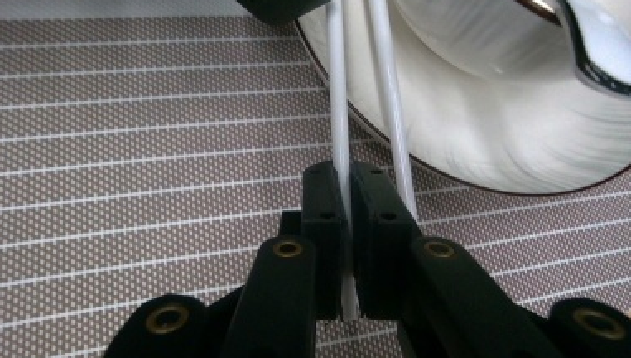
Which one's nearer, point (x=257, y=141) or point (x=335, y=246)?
point (x=335, y=246)
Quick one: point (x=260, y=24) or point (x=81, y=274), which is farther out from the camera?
point (x=260, y=24)
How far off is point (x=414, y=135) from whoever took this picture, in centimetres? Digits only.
14.9
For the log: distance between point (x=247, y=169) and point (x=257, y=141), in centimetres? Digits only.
1.2
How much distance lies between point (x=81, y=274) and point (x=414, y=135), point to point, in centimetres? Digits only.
13.4
